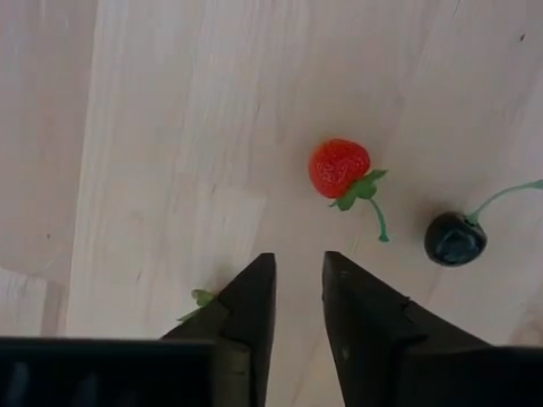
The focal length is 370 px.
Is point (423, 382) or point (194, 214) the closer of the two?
point (423, 382)

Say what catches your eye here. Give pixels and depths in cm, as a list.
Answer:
- red strawberry (337, 166): 15.8 cm
- glossy dark cherry (455, 237): 15.8 cm

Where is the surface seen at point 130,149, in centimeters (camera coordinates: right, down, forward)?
(-6.7, -2.6, 17.2)

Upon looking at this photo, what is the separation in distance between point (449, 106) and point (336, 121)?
48mm

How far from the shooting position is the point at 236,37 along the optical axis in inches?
6.14

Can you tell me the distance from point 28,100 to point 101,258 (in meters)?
0.08

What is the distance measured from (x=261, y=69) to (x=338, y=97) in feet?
0.12

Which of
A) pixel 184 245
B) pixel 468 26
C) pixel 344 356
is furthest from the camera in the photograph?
pixel 184 245

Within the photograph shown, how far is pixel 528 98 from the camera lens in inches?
6.21

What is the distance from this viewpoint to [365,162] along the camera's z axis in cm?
15.9

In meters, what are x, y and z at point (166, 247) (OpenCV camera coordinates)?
(-0.054, 0.022, 0.185)

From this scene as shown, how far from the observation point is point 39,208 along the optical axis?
0.599 ft

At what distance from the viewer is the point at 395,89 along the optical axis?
0.16 m

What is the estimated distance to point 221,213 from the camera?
0.586ft

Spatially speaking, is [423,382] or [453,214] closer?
[423,382]

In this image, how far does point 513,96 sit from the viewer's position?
0.16 meters

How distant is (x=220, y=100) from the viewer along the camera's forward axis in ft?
0.54

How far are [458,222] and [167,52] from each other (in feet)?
0.48
